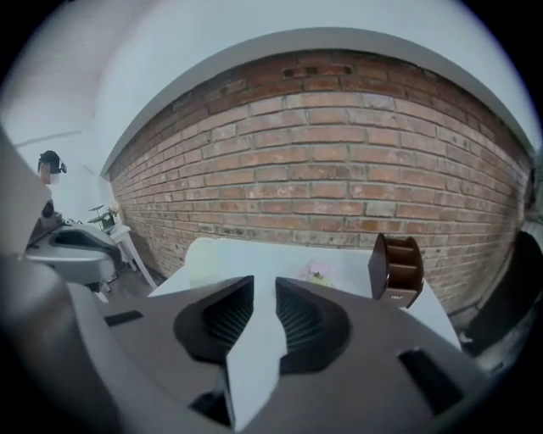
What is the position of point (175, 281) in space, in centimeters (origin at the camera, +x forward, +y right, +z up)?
(34.9, -30.7, -21.9)

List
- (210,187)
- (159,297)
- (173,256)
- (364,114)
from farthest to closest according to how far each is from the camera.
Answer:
(173,256) → (210,187) → (364,114) → (159,297)

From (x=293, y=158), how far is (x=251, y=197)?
20.6 cm

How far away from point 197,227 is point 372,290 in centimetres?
76.5

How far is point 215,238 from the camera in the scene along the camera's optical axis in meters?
0.620

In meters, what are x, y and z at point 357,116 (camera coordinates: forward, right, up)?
(0.278, 0.271, 0.299)

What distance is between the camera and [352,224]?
1.295ft

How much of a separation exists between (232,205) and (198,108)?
17.86 inches

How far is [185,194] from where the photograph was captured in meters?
0.586

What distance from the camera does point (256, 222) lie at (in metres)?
0.512

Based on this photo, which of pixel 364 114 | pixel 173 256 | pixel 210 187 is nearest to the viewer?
pixel 364 114

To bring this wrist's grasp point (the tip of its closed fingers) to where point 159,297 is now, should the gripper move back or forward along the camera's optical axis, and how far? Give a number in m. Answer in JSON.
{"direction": "back", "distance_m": 0.053}

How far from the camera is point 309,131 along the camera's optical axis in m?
0.341

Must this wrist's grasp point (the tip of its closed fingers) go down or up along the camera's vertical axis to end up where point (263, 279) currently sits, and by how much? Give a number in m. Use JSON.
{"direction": "down", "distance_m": 0.133}

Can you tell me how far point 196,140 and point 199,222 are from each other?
0.393 m

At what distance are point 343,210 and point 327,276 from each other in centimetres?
21.9

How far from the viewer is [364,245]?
0.403 metres

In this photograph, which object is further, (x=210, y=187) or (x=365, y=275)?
(x=210, y=187)

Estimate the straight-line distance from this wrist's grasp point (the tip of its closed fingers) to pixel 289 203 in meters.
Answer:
0.359

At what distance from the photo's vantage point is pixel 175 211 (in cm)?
66.1

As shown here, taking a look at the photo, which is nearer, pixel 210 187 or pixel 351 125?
pixel 351 125

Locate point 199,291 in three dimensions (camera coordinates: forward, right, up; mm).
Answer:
(72, -44, -49)

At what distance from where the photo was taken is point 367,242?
1.300 ft

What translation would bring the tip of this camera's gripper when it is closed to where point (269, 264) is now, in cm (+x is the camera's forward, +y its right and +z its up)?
(30.5, 1.5, -10.8)

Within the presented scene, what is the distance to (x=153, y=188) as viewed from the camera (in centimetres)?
66.6

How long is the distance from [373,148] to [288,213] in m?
0.353
